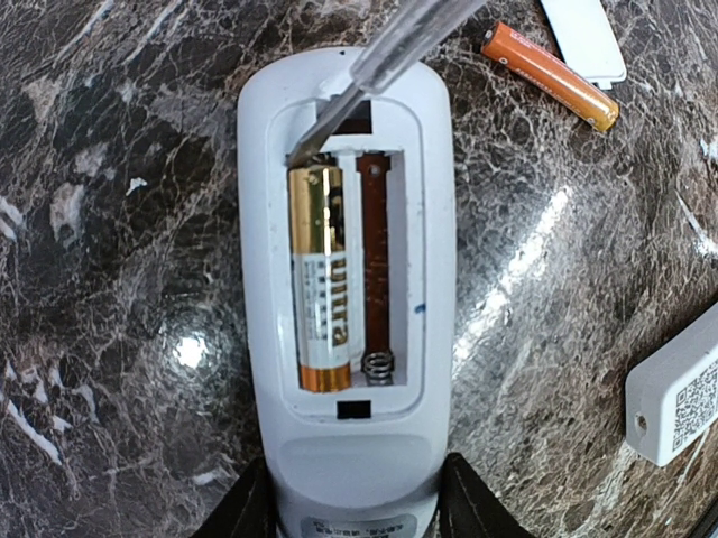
Which side of the gold-and-white battery near (320,274), right or left in the camera view, faces away from the orange battery near (507,47)?
=> left
To put the orange battery near (507,47) dead centre, is aiming the camera a bit more to the left the correct fix?
=> no
With image rows numbered from the top starting at zero, is the row number of the gold-and-white battery near (320,274) smaller than that of the orange battery near (507,47)?
=> no
